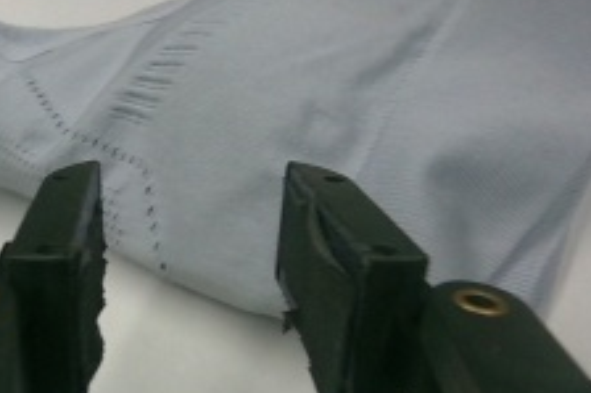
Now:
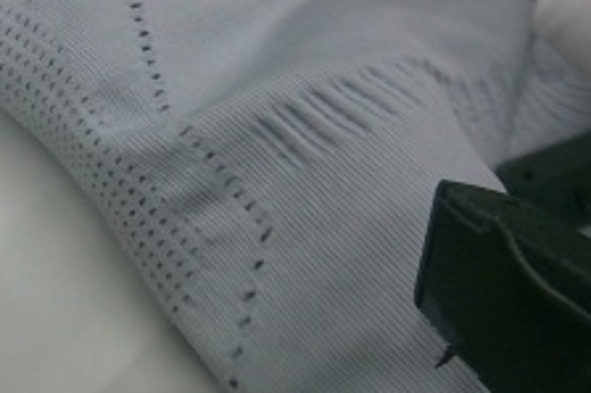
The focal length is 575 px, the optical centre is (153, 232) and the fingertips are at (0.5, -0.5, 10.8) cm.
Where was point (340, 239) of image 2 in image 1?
[182, 150]
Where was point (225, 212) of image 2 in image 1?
[120, 170]
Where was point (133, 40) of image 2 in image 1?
[35, 102]
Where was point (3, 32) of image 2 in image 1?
out of view
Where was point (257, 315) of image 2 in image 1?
[158, 218]
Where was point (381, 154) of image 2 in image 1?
[184, 92]
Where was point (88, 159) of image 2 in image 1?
[34, 180]
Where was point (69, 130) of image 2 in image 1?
[16, 168]
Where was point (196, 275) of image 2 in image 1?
[119, 215]
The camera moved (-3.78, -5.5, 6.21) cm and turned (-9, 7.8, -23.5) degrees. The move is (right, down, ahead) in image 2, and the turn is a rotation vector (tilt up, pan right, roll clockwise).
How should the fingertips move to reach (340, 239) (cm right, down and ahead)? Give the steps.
In image 1: (182, 150)
Lens distortion: small
Corrected for the turn = (182, 150) rotated by (9, -7.8, 23.5) degrees = (155, 61)
Shift in x = 155 - 340 = -185 px
Pixels from centre = 155 - 153 = 2 px
Depth = (focal length · move right - pixels from centre · move ahead) / shift = (575 · (-3.78) - 2 · 6.21) / (-185) = (-2173.5 - 12.42) / (-185) = -2185.92 / (-185) = 11.8 cm
Right of the camera = (x - centre x) · depth / focal length = (340 - 153) · 11.8 / 575 = 3.8 cm
Down from the camera = (y - centre y) · depth / focal length = (239 - 232) · 11.8 / 575 = 0.1 cm
From the fingertips = (right, down, depth) - fingertips = (3.8, 0.1, 11.8) - (0.5, -0.5, 10.8) = (3.3, 0.6, 1.0) cm
Would the fingertips close on that exact spot? maybe
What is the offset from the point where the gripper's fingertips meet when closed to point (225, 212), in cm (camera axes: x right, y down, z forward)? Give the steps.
In image 1: (120, 170)
Lens distortion: small
Corrected for the turn = (120, 170) rotated by (9, -7.8, 23.5) degrees = (88, 52)
Shift in y = 52 - 212 = -160 px
Pixels from centre = 52 - 232 = -180 px
Depth = (focal length · move down - pixels from centre · move ahead) / shift = (575 · (-5.5) - (-180) · 6.21) / (-160) = (-3162.5 - (-1117.8)) / (-160) = -2044.7 / (-160) = 12.8 cm
Right of the camera = (x - centre x) · depth / focal length = (225 - 153) · 12.8 / 575 = 1.6 cm
Down from the camera = (y - centre y) · depth / focal length = (212 - 232) · 12.8 / 575 = -0.4 cm
From the fingertips = (right, down, depth) - fingertips = (1.6, -0.4, 12.8) - (0.5, -0.5, 10.8) = (1.1, 0.1, 2.0) cm
Would the fingertips close on that exact spot? no
